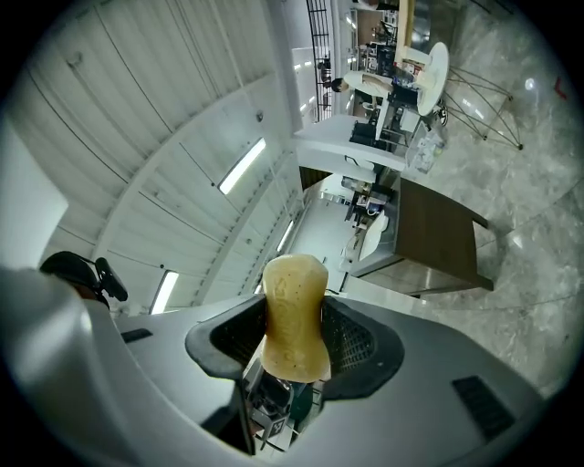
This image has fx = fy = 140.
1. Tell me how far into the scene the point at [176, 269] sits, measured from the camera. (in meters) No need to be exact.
1.65 m
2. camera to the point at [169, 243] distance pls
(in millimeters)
1461 mm
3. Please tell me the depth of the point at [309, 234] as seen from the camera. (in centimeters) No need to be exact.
513 cm
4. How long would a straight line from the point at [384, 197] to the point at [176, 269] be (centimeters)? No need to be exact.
258 cm
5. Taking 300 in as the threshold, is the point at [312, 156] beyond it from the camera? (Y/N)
N
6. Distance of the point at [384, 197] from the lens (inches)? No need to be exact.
27 in
